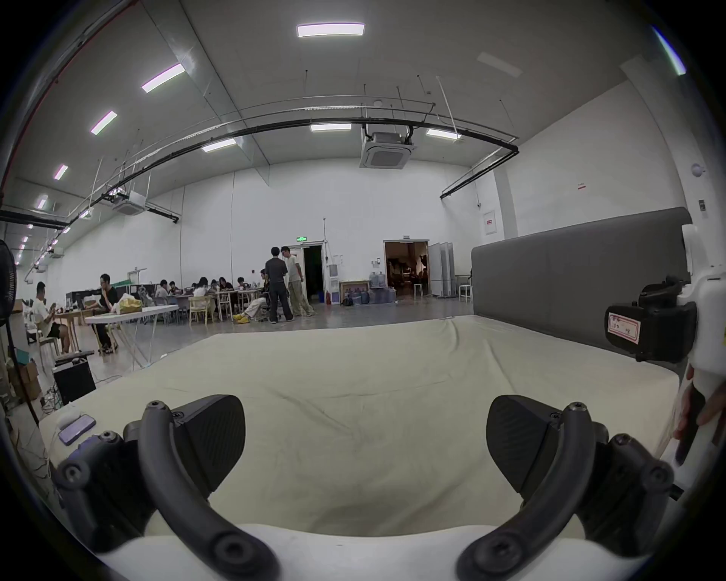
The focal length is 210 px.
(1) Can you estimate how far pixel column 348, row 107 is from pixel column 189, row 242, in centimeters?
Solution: 728.8 cm
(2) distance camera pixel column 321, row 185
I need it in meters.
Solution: 6.870 m
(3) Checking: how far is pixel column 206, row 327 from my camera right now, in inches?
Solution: 152.4 in
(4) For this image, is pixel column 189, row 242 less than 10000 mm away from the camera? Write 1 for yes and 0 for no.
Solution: 1
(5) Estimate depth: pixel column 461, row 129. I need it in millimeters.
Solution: 3296 mm
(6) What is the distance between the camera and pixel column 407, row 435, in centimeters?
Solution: 37.4 cm
